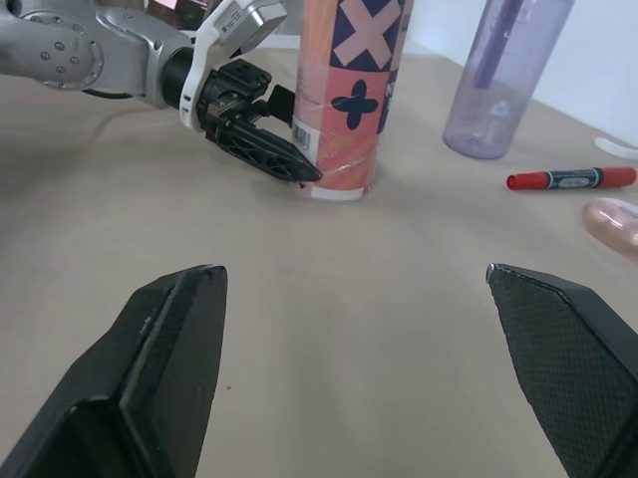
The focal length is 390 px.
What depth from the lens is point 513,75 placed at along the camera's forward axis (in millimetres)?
336

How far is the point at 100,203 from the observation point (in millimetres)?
248

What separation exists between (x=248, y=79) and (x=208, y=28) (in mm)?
42

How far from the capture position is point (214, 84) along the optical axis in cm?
27.5

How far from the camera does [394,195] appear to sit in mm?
301

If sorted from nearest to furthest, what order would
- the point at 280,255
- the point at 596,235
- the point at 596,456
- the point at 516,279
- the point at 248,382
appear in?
1. the point at 596,456
2. the point at 516,279
3. the point at 248,382
4. the point at 280,255
5. the point at 596,235

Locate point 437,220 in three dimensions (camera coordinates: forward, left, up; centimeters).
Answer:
(28.0, -8.4, 1.5)

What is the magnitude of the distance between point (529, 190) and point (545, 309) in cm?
30.6

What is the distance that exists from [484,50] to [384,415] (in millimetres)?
333

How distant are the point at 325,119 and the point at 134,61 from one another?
151 mm

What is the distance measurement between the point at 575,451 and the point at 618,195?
0.380 metres

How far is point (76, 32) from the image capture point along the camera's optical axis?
25.6cm

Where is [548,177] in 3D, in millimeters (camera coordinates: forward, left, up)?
(338, -200, 56)

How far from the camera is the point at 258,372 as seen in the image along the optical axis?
0.167 metres

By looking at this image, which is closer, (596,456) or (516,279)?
(596,456)

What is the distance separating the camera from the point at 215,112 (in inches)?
10.55

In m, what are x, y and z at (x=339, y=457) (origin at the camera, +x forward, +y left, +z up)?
(0.142, -0.007, -0.079)

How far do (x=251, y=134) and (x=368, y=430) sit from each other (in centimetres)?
19.9

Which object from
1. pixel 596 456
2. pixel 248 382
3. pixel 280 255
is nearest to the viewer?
pixel 596 456

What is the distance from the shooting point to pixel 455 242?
0.857 ft

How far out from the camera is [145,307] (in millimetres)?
68

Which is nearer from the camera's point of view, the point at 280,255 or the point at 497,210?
the point at 280,255

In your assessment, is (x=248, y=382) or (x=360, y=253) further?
(x=360, y=253)
